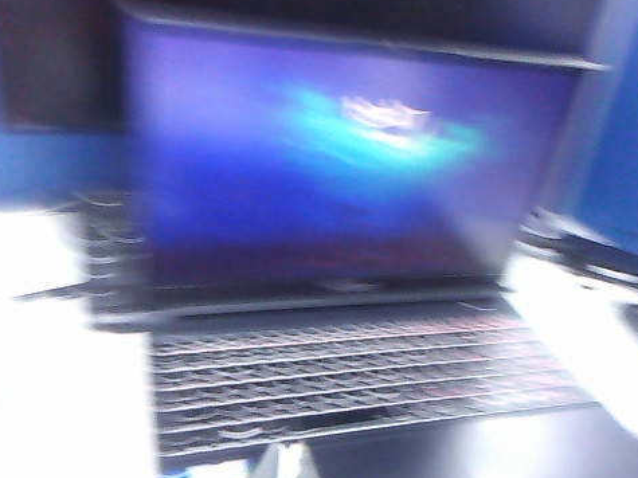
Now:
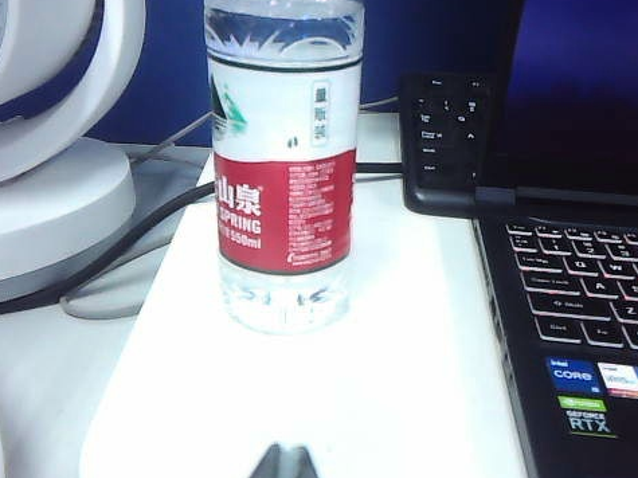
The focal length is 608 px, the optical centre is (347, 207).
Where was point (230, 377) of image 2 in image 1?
out of view
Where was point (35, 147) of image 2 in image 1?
out of view
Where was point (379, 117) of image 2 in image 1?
[63, 220]
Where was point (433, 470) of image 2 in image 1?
out of view
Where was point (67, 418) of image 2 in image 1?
out of view
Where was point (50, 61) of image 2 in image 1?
out of view
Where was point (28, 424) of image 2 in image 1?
out of view
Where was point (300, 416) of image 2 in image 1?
out of view
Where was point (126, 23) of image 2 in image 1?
out of view
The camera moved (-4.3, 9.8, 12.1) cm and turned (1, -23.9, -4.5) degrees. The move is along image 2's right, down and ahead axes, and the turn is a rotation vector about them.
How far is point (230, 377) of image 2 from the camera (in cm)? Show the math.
In image 1: out of view, so can't triangulate
Depth by eye ~ 25.4 cm
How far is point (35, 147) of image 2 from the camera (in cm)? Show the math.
In image 1: out of view, so can't triangulate
Depth by eye ~ 40.2 cm
